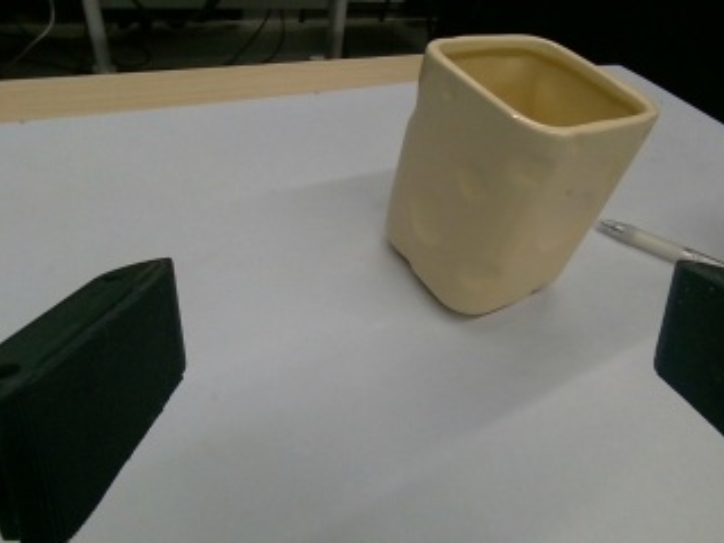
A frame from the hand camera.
[request] Is the cup small enough across to fit a 6 cm opening?
[reply] no
[request] Can you tell how far the cup is from the camera?
[reply] 17.5 cm
